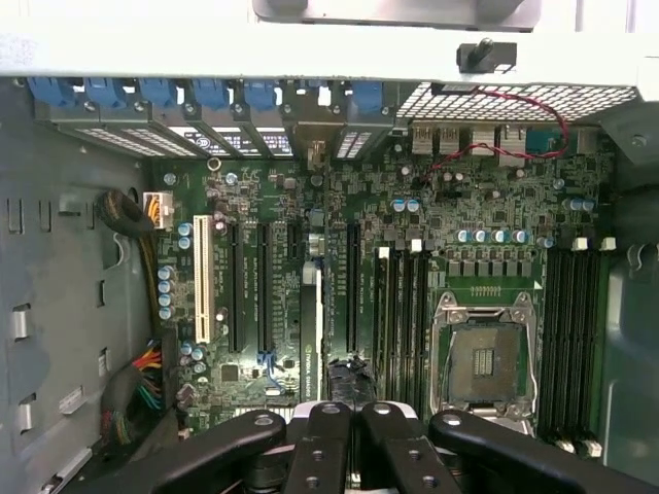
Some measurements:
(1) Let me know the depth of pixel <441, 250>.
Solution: Approximately 285 millimetres.
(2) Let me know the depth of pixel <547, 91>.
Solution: Approximately 184 millimetres.
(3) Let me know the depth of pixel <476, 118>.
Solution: Approximately 241 millimetres.
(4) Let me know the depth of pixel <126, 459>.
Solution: Approximately 204 millimetres.
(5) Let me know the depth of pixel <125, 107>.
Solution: Approximately 163 millimetres.
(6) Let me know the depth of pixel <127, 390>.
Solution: Approximately 224 millimetres.
